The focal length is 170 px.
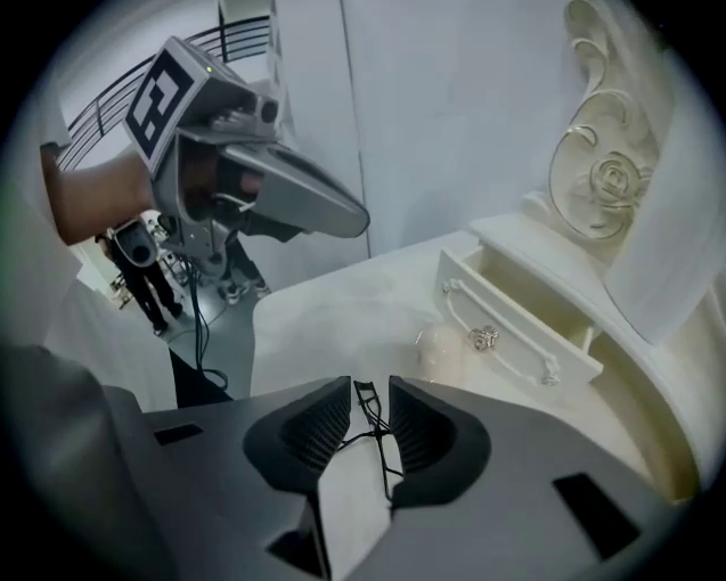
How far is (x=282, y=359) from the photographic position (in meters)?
0.176

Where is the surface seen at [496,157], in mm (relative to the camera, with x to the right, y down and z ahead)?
(233, -236, 212)

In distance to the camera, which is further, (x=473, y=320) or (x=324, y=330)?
(x=324, y=330)

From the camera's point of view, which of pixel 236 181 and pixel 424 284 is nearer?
pixel 236 181

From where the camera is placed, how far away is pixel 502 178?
223 mm

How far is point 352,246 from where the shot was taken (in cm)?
89.6

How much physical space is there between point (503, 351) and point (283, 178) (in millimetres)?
204

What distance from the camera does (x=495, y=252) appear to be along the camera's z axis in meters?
0.160

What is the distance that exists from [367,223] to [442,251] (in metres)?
0.092

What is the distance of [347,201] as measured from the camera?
4.22 inches

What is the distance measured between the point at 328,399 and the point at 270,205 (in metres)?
0.116

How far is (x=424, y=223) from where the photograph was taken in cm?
47.0

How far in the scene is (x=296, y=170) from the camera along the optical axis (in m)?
0.091

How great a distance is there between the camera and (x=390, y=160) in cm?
47.1

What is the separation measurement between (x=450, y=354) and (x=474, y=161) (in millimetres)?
355

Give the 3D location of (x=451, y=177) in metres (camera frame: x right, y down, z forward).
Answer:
(0.195, -0.253, 0.316)

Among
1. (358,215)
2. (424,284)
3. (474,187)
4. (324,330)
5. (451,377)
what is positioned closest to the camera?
(358,215)

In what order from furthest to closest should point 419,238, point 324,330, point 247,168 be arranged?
point 419,238 > point 324,330 > point 247,168

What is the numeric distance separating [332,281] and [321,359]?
0.416 feet

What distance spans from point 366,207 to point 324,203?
0.769 meters

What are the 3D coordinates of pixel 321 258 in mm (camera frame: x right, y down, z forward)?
(-211, -167, 866)

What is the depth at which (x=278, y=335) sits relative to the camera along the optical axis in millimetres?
200

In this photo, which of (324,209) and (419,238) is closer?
(324,209)
